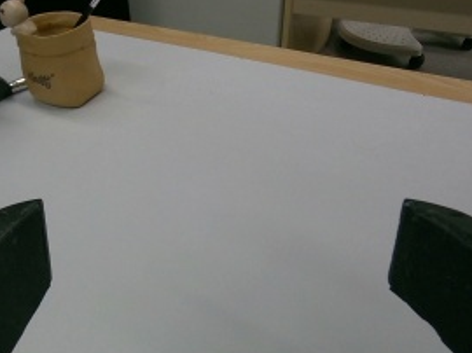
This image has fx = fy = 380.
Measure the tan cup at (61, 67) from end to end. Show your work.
Real size ≈ 10.6 cm
Edges: (48, 12), (71, 107)
Size in the image = sqrt((71 - 48)^2 + (107 - 12)^2) = 98 px
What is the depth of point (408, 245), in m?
0.089
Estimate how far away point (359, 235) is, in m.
0.246
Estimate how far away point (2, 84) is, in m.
0.414
